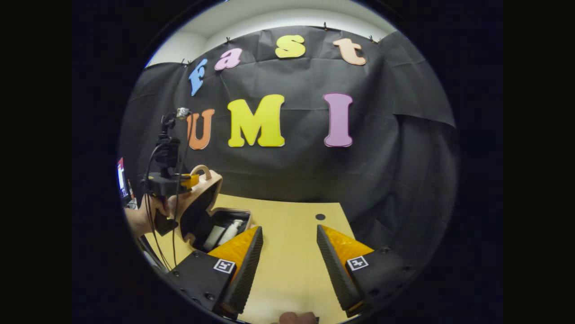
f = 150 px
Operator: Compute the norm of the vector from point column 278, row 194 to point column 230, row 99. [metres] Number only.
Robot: 0.748
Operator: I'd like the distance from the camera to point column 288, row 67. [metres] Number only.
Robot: 0.631
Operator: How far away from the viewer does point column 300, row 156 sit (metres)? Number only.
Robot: 0.810
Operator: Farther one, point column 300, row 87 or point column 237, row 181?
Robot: point column 237, row 181
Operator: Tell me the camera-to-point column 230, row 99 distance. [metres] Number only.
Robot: 0.750
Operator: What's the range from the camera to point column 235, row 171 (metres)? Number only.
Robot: 0.909
